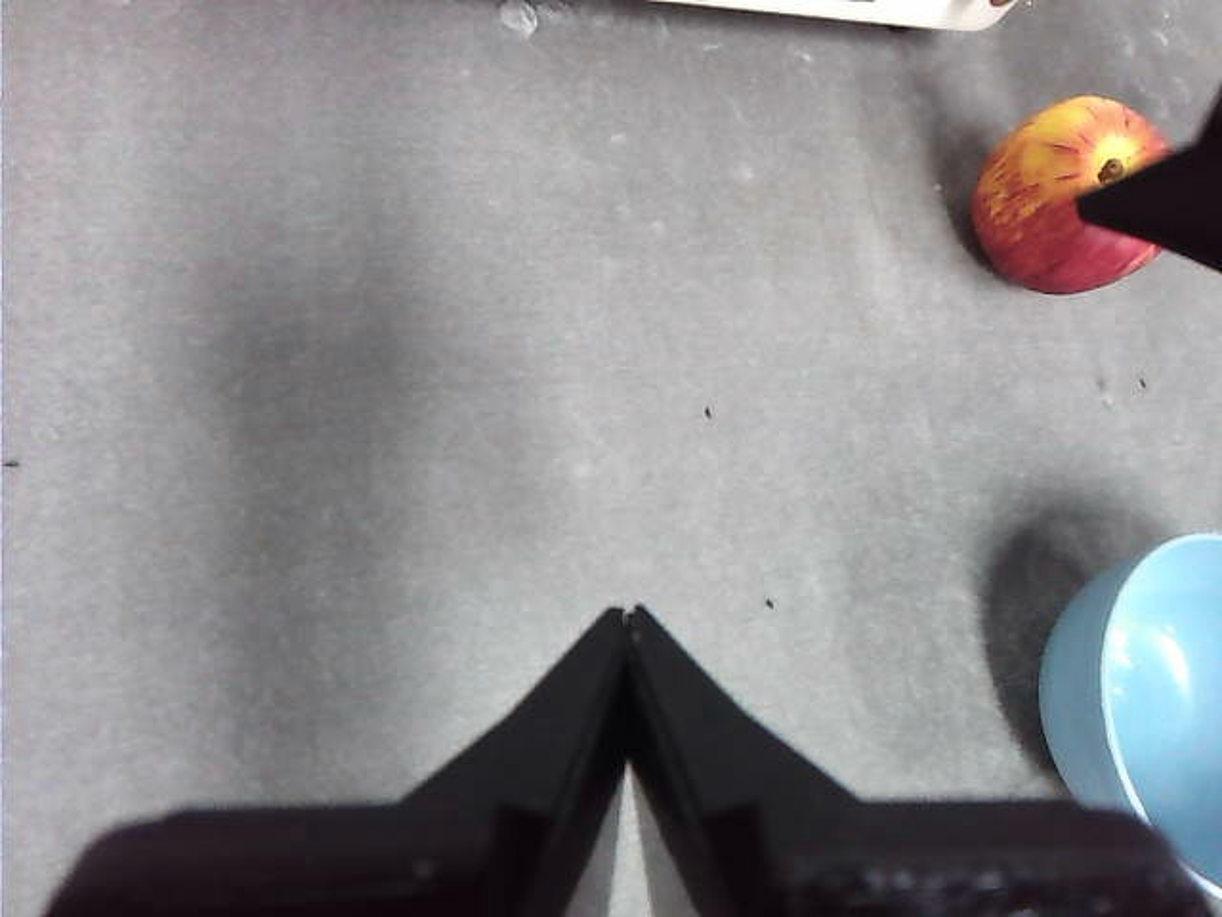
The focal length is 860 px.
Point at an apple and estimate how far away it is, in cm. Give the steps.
Pixel: (1089, 142)
Edge pixels: (1058, 293), (1077, 97)
Apparent size = sqrt((1077 - 1058)^2 + (293 - 97)^2) = 197 px
Actual size ≈ 7.6 cm
Depth = focal length * actual size / apparent size = 860 * 7.6 / 197 = 33.2 cm
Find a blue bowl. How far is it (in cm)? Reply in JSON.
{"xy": [1131, 677], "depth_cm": 34.1}
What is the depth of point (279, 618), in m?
0.26
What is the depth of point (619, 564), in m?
0.30
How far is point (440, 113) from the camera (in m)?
0.32
